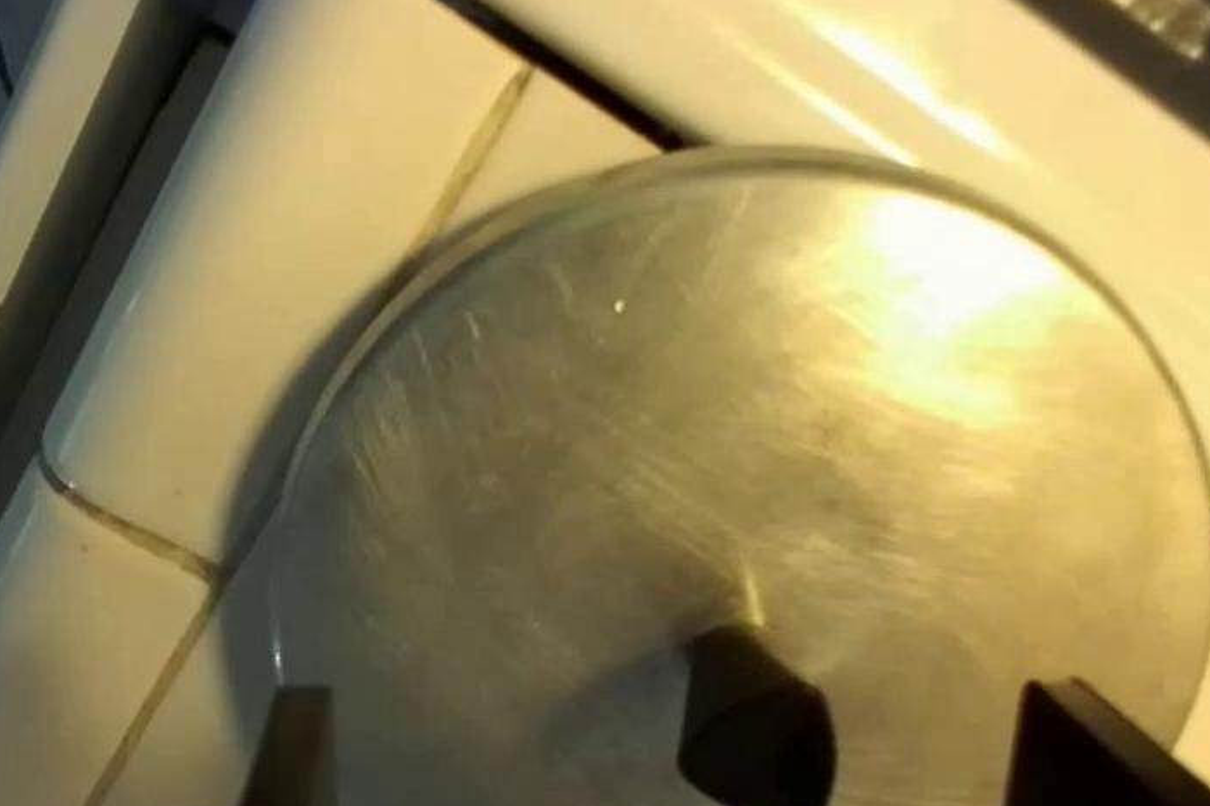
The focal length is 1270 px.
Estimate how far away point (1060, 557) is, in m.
0.20
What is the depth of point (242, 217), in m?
0.21
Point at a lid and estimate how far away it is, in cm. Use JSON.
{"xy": [538, 460], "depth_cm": 19.7}
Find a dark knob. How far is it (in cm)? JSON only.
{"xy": [759, 754], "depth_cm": 17.4}
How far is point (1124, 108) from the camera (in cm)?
20.1
